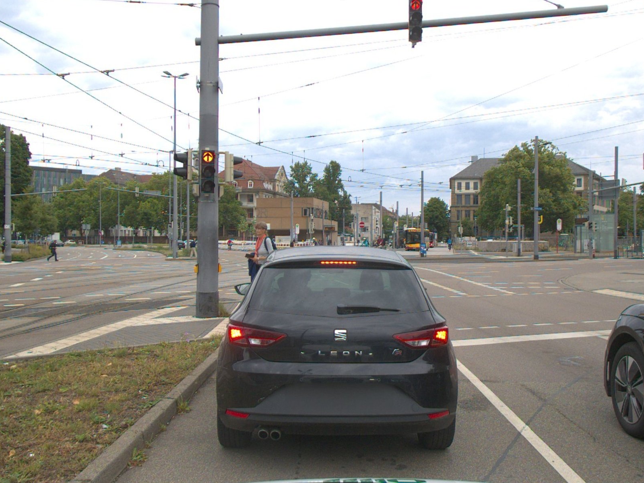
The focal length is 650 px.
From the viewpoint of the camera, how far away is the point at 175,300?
17.5 metres

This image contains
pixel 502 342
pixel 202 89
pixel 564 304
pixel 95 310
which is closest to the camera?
pixel 502 342

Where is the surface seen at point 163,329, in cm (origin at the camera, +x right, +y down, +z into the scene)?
(-275, 145, 1139)

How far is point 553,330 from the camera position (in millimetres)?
11618

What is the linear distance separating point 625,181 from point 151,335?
161ft

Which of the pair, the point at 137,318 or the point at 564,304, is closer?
the point at 137,318

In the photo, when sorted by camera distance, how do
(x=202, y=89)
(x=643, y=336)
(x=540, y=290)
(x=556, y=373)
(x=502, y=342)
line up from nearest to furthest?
(x=643, y=336) < (x=556, y=373) < (x=502, y=342) < (x=202, y=89) < (x=540, y=290)

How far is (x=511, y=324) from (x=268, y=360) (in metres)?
9.25

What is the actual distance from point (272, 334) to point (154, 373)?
3.05 meters

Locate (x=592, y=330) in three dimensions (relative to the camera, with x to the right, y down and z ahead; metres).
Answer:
(4.95, 1.55, 11.80)

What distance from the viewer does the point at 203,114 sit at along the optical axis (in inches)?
507

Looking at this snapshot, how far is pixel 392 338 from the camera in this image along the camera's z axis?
414 centimetres

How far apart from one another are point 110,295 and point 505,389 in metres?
14.9

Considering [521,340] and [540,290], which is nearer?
[521,340]

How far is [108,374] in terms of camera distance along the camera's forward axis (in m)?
7.06

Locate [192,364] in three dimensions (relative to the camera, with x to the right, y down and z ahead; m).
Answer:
(-1.44, 1.31, 7.33)

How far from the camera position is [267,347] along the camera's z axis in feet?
13.9

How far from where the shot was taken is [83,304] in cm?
1679

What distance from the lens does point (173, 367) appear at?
7223 mm

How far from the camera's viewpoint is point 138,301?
17444mm

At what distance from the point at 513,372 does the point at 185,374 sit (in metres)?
3.84

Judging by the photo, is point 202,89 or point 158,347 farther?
point 202,89

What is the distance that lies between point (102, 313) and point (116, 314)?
0.61 metres
